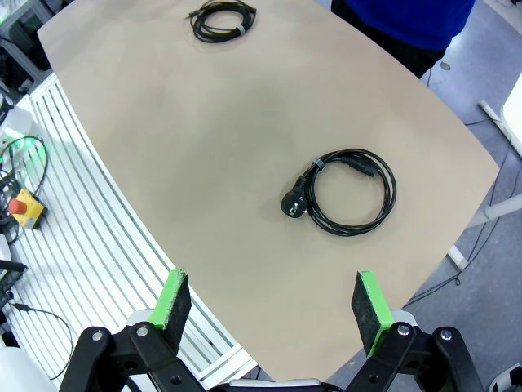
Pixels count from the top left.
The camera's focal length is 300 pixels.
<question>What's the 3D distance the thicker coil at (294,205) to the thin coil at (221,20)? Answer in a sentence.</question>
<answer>The 3D distance between the thicker coil at (294,205) and the thin coil at (221,20) comes to 47 cm.</answer>
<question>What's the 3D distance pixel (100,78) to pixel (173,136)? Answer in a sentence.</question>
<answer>The 3D distance between pixel (100,78) and pixel (173,136) comes to 26 cm.</answer>
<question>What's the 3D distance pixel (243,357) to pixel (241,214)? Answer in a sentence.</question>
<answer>The 3D distance between pixel (243,357) and pixel (241,214) comes to 31 cm.</answer>
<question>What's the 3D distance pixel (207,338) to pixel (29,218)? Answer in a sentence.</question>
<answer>The 3D distance between pixel (207,338) and pixel (29,218) comes to 53 cm.</answer>
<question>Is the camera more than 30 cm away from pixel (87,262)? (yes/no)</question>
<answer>yes</answer>
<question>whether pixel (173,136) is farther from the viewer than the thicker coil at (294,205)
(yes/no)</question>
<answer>yes</answer>
